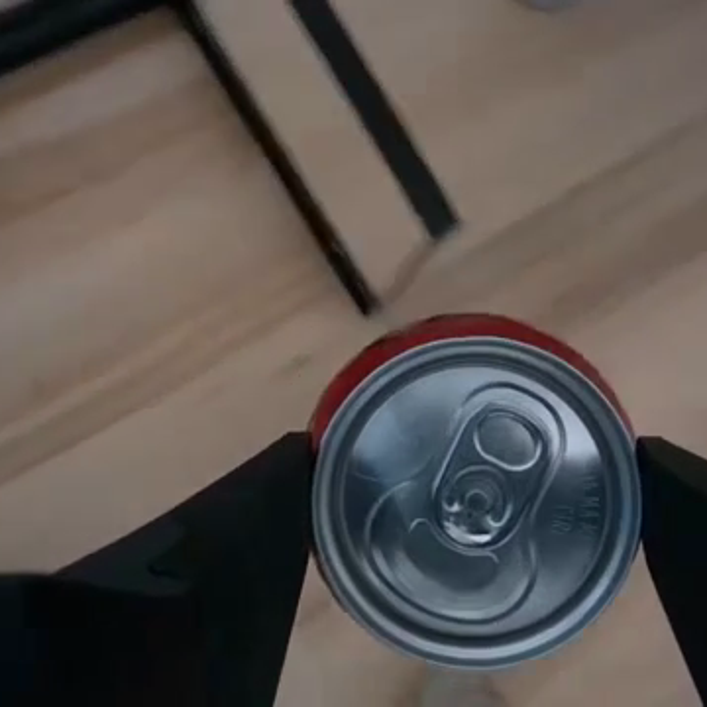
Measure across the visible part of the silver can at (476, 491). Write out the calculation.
Real size ≈ 5.6 cm
Opposite edges: (476, 317), (476, 666)
Size in the image = 666 - 317 = 349 px
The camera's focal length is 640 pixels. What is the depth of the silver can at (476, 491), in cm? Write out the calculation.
Distance = focal length × real size / size in the image = 640 × 5.6 / 349 = 10.3 cm
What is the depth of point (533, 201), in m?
0.33
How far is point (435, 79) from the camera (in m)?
0.32
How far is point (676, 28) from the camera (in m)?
0.36
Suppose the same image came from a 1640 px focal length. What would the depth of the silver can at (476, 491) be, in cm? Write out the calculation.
Distance = focal length × real size / size in the image = 1640 × 5.6 / 349 = 26.3 cm
